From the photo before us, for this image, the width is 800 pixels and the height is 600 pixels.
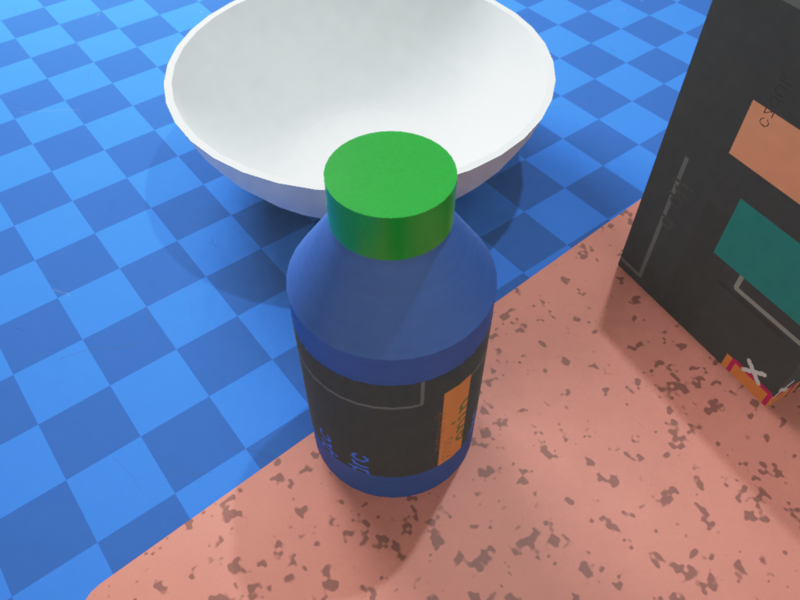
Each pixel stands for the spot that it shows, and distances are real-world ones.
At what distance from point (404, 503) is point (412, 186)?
11.4 centimetres

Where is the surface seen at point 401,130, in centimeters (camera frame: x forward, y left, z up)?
(34.1, -0.1, 8.4)

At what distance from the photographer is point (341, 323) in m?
0.163

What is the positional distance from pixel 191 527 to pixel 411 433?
81mm

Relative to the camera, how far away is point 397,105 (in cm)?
35.3

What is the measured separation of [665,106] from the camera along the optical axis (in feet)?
1.183

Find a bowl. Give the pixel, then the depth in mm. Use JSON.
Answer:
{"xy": [353, 84], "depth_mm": 358}

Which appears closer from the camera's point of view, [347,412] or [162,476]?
[347,412]

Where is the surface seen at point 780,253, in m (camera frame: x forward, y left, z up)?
(0.213, -0.117, 0.014)

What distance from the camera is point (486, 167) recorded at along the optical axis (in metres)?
0.257

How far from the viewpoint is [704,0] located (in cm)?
43.3

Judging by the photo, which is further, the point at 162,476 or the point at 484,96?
the point at 484,96

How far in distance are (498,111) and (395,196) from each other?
19.1cm

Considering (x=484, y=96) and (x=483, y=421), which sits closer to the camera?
(x=483, y=421)

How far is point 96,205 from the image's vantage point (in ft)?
1.023

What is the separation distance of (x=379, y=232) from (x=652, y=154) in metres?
0.233

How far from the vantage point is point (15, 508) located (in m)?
0.221

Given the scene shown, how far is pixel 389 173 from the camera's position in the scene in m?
0.154
